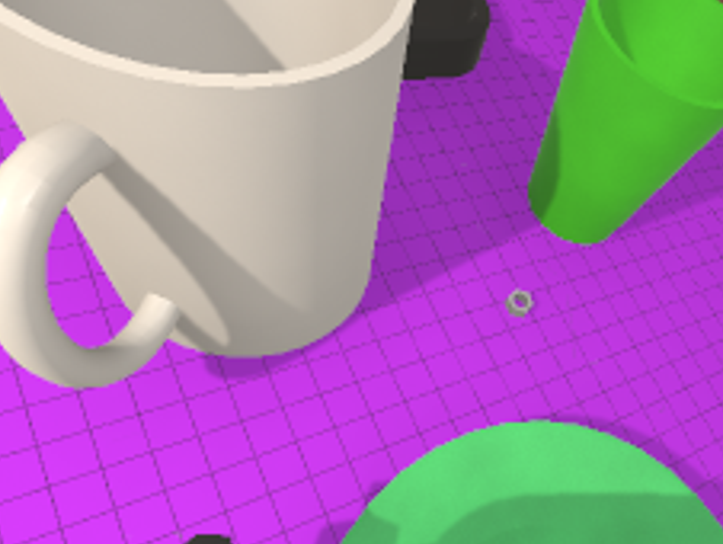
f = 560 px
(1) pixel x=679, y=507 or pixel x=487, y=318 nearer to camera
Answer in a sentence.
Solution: Depth-wise, of pixel x=679, y=507 and pixel x=487, y=318, the nearer is pixel x=679, y=507.
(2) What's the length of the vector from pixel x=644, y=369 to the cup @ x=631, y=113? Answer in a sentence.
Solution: Measured in 3D, the distance from pixel x=644, y=369 to the cup @ x=631, y=113 is 104 millimeters.
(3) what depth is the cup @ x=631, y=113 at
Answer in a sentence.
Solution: The z-distance from the camera to the cup @ x=631, y=113 is 180 millimeters.
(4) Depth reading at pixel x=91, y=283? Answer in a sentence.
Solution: In camera coordinates, pixel x=91, y=283 has a depth of 219 millimeters.
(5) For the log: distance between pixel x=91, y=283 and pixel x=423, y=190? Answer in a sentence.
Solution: Pixel x=91, y=283 and pixel x=423, y=190 are 125 millimeters apart.
